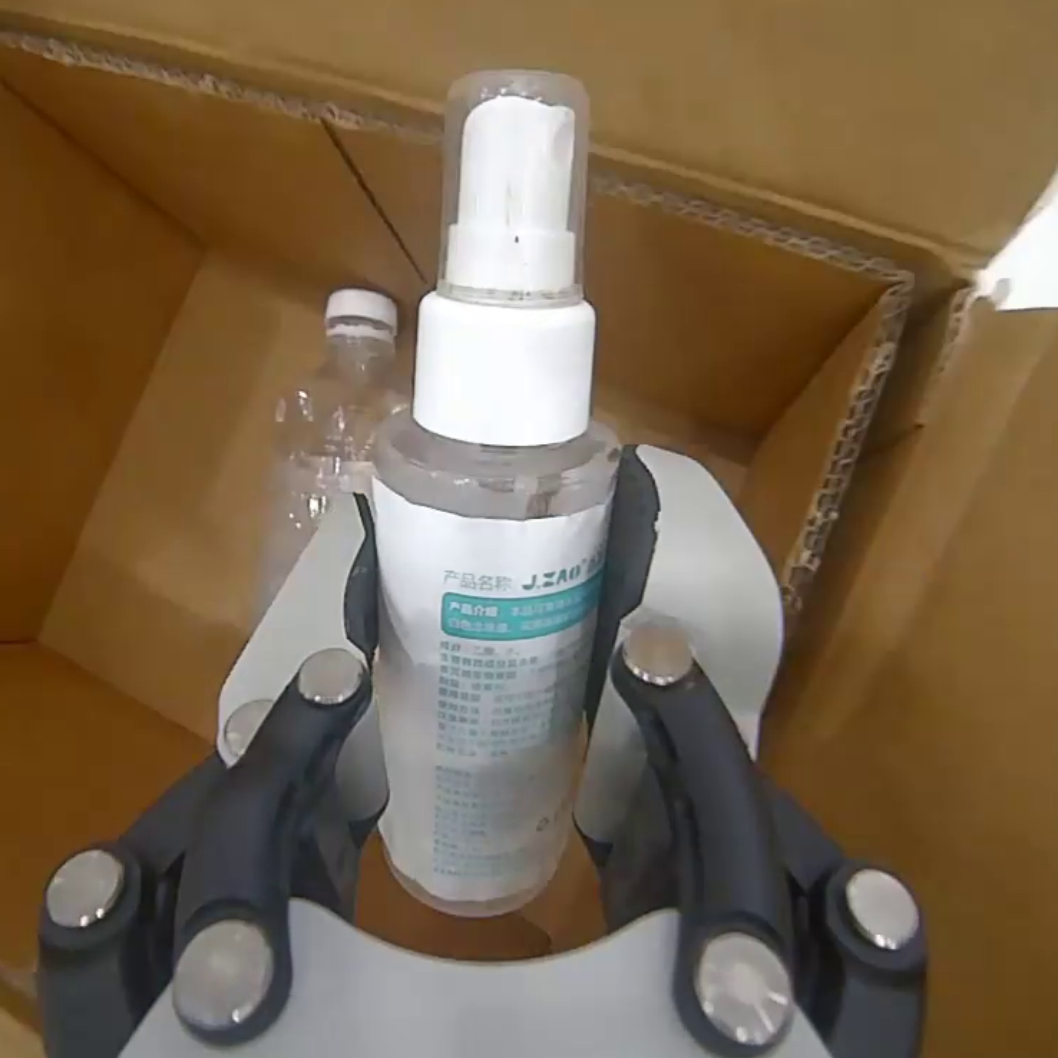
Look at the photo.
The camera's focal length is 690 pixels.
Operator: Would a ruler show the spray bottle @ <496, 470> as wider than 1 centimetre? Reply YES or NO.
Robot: YES
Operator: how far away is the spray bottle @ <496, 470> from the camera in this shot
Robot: 91 millimetres
